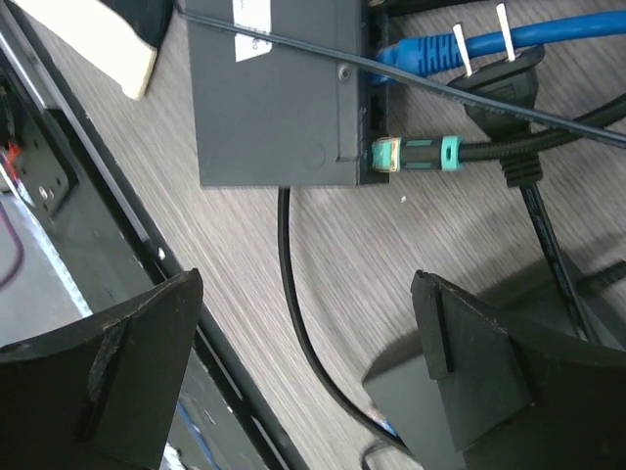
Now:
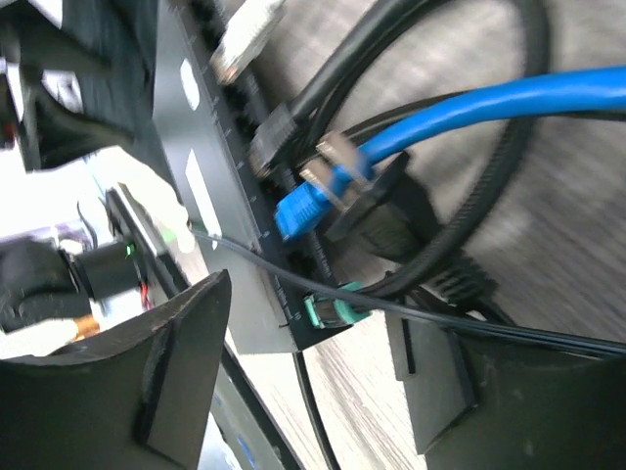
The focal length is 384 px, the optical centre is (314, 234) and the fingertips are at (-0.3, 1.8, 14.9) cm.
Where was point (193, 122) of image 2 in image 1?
out of view
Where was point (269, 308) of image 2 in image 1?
[335, 136]
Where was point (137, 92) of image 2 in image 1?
out of view
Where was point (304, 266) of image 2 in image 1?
[377, 113]
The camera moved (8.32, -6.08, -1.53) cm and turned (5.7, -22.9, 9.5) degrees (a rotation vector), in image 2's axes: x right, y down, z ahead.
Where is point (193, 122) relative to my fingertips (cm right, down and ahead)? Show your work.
Same point in image 1: out of view, so can't triangulate
Depth by eye ≈ 17.0 cm
Right of the camera = (x - centre x) × depth / focal length = (193 - 314) × 17.0 / 384 = -5.4 cm
Down from the camera = (y - centre y) × depth / focal length = (122 - 234) × 17.0 / 384 = -5.0 cm
Offset = (right, down, depth) - fingertips = (-5.4, -5.0, 17.0) - (-0.3, 1.8, 14.9) = (-5.1, -6.8, 2.1) cm
Between the fingers? no
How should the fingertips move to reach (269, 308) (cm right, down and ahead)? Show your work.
Same point in image 1: (335, 136)
Lens distortion: small
Without the rotation = (335, 136) rotated by (-5.7, 22.9, -9.5) degrees = (483, 153)
Parallax in x = 483 - 269 = 214 px
Pixels from centre = 483 - 314 = 169 px
Depth = (focal length × move right - pixels from centre × move ahead) / parallax = (384 × 8.32 - 169 × (-1.53)) / 214 = (3194.88 - (-258.57)) / 214 = 3453.45 / 214 = 16.1 cm
Right of the camera = (x - centre x) × depth / focal length = (269 - 314) × 16.1 / 384 = -1.9 cm
Down from the camera = (y - centre y) × depth / focal length = (308 - 234) × 16.1 / 384 = 3.1 cm
Offset = (right, down, depth) - fingertips = (-1.9, 3.1, 16.1) - (-0.3, 1.8, 14.9) = (-1.6, 1.3, 1.2) cm
Between the fingers? maybe
